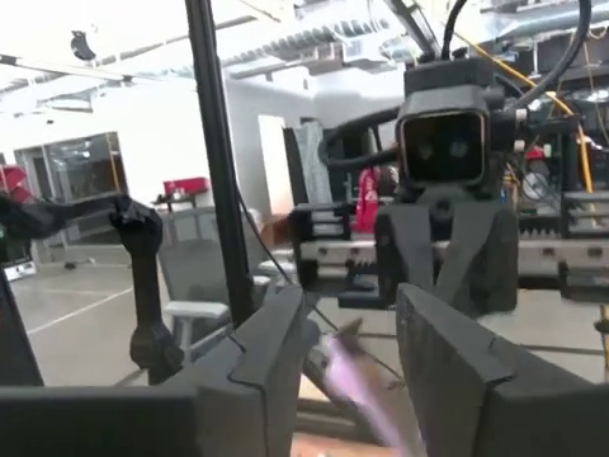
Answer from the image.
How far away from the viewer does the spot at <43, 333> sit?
Approx. 3716 mm
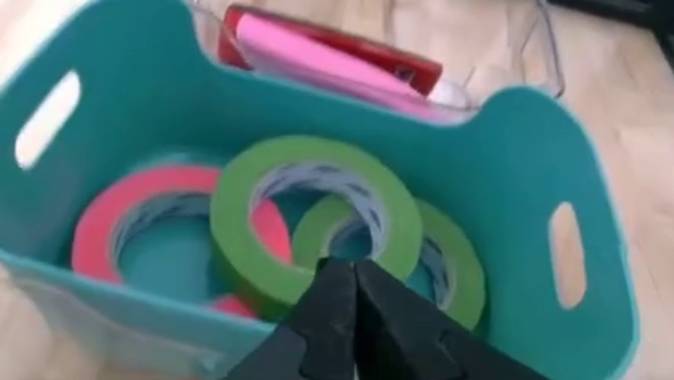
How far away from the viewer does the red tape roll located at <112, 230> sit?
Approx. 272 mm
